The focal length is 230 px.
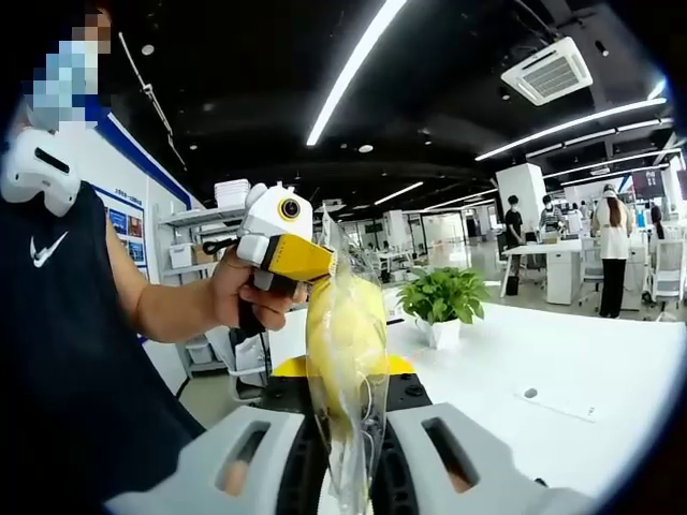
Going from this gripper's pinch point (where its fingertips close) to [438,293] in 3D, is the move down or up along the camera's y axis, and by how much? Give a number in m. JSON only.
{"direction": "down", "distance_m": 0.087}

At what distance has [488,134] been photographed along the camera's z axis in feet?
9.437

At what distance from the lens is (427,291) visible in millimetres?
764

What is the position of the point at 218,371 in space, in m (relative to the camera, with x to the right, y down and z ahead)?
(-1.503, 1.407, 2.103)

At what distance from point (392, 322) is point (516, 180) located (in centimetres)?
555.4

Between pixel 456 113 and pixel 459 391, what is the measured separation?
321.5cm

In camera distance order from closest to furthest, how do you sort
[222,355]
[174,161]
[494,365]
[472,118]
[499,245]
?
[494,365] < [222,355] < [174,161] < [472,118] < [499,245]

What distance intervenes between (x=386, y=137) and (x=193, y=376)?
14.009 ft

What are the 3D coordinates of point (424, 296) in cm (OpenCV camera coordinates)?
(28.6, 15.8, 77.4)

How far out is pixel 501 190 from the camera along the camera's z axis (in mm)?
4748

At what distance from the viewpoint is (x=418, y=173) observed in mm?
4310

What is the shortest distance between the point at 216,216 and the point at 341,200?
4.193m

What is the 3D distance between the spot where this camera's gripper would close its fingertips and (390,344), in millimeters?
894

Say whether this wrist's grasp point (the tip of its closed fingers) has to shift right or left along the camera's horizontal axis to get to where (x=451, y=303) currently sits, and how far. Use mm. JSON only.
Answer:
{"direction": "right", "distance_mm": 364}

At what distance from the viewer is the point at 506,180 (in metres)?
4.568

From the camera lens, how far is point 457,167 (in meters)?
4.469

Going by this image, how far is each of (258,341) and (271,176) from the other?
10.951ft

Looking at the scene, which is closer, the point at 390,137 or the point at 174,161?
the point at 174,161

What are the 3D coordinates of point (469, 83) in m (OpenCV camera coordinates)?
(1.394, -1.909, 1.707)

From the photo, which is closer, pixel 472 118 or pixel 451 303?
pixel 451 303

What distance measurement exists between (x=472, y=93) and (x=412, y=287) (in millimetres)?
2641

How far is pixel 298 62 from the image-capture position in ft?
4.705

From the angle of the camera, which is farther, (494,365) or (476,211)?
(476,211)

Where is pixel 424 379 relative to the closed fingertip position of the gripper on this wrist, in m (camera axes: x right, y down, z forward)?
(0.243, 0.351, 0.487)

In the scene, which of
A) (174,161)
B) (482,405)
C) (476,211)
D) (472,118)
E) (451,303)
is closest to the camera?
(482,405)

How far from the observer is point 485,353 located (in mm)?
644

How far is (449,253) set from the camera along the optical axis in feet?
18.751
